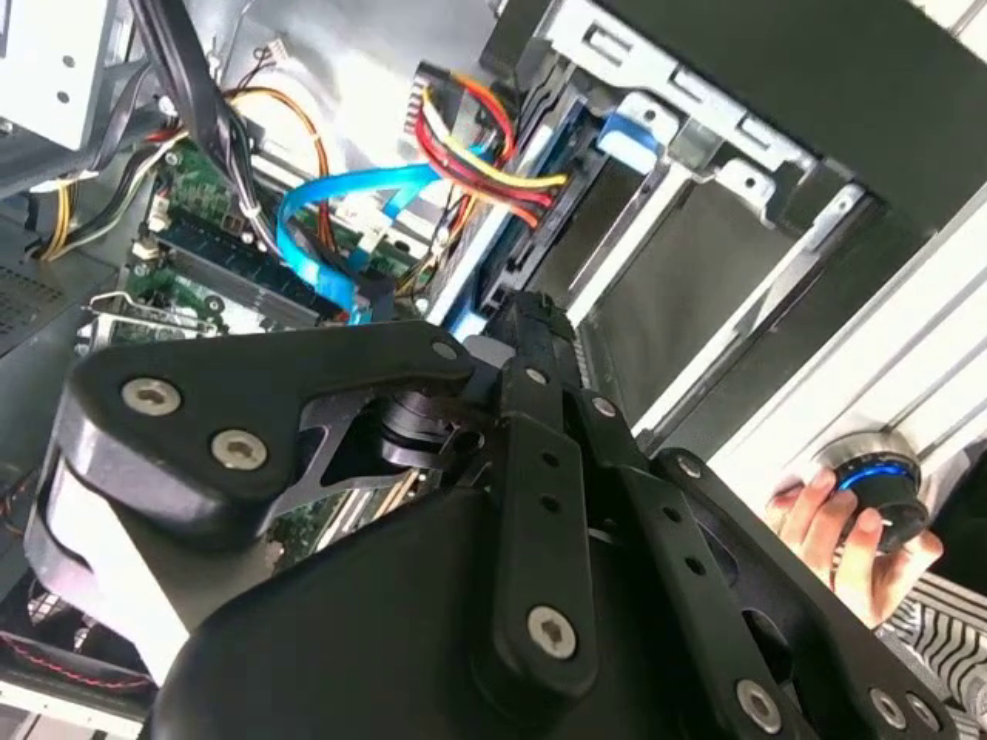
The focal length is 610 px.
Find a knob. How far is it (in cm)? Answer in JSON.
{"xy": [875, 466], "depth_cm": 40.4}
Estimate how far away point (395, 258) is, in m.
0.348
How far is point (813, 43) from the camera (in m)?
0.143
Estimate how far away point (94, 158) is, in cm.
24.2
